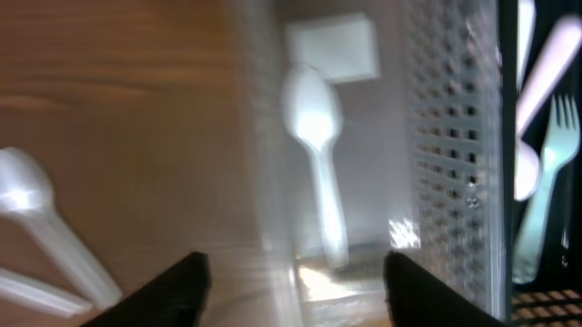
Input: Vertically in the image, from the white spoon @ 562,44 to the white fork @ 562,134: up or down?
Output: down
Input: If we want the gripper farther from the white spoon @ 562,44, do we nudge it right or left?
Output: left
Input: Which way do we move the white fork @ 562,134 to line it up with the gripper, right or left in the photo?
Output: left
